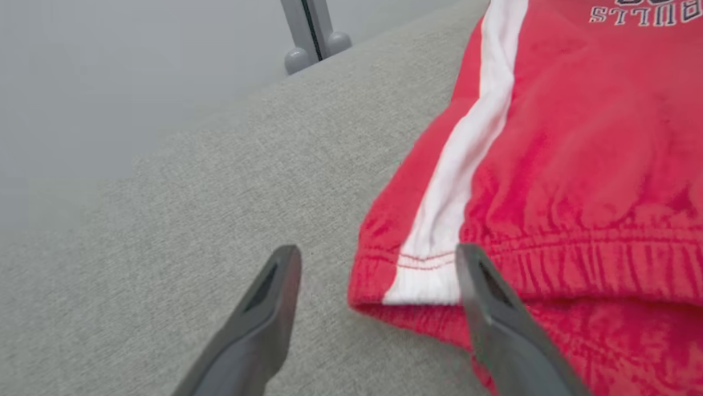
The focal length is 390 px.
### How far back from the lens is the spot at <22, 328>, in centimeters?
18.5

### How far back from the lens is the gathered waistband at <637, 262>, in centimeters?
8.8

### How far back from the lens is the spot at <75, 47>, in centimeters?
49.3

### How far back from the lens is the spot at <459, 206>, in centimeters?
13.3

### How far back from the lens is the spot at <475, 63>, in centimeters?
21.6

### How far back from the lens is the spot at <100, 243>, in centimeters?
21.5

